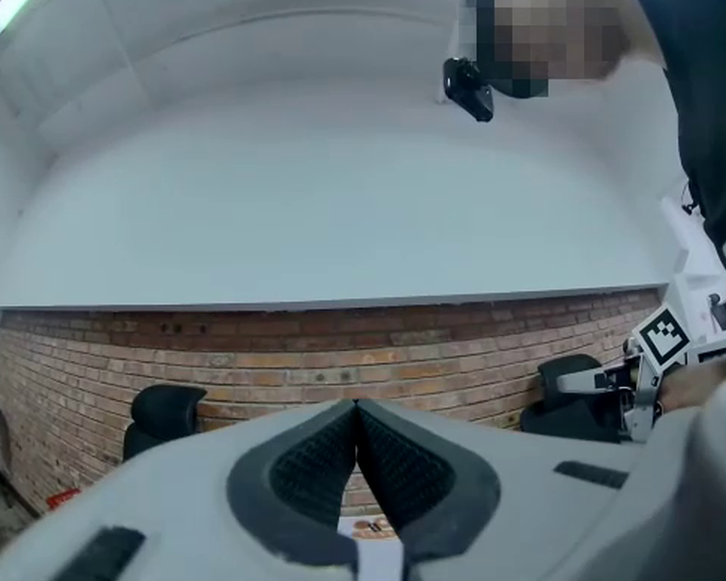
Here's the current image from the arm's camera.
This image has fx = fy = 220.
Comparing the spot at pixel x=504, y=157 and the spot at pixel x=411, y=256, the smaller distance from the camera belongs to the spot at pixel x=411, y=256.
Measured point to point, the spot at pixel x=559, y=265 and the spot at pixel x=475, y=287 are 495 mm apart.
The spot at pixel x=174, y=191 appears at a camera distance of 787 mm.
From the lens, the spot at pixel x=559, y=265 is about 817 mm away.
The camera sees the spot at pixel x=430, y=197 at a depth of 861 mm.
